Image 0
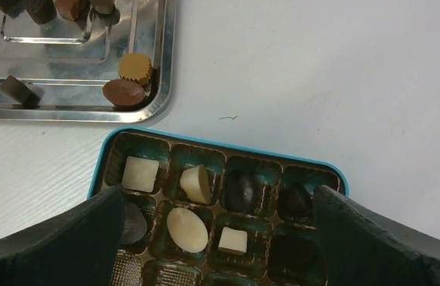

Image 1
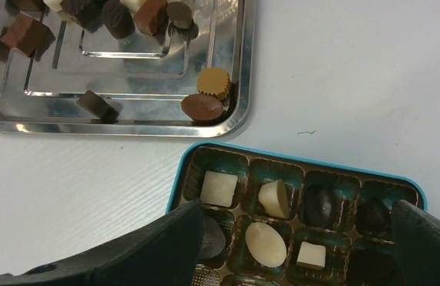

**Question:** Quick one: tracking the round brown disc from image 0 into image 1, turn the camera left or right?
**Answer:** right

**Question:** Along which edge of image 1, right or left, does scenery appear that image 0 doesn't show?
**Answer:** left

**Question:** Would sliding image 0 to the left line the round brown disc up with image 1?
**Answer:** no

